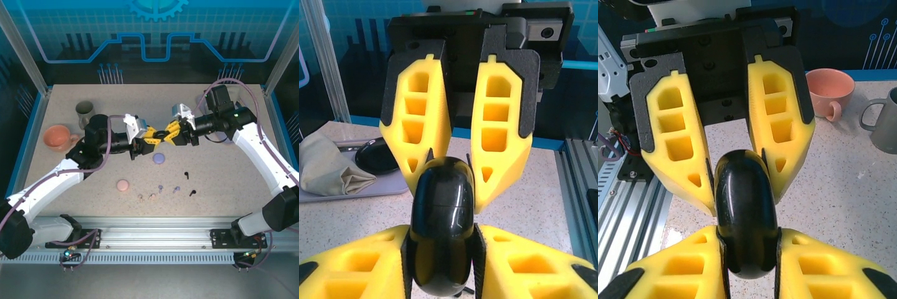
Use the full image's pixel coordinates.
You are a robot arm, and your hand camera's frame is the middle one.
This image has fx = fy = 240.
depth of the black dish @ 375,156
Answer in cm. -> Approximately 61.0 cm
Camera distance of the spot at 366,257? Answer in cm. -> Approximately 6.8 cm
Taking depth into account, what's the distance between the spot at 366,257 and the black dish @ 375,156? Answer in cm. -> Approximately 56.6 cm
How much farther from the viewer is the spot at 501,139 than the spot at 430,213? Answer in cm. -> Approximately 3.4 cm
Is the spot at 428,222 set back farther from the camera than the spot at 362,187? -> No
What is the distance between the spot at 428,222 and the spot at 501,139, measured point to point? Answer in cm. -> Approximately 5.1 cm
